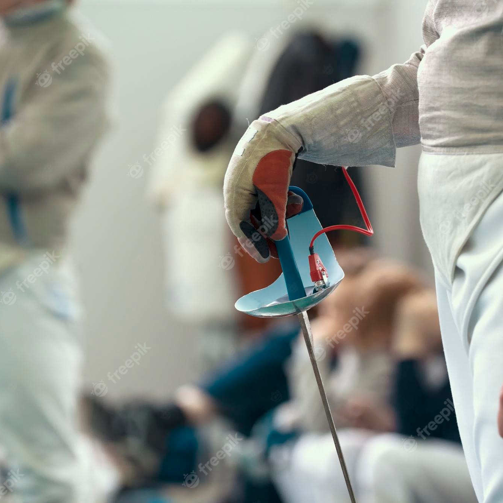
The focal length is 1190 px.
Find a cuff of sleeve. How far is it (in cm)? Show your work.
Pixel: (342, 124)
Edge pixels: (265, 113), (392, 133)
Size in pixels = √((392 - 265)² + (133 - 113)²) = 129 px
Actual size ≈ 16.0 cm
Depth = focal length · actual size / size in pixels = 1190 · 16.0 / 129 = 147.6 cm
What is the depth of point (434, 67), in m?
1.44
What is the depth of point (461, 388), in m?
1.49
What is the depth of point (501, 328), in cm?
135.4
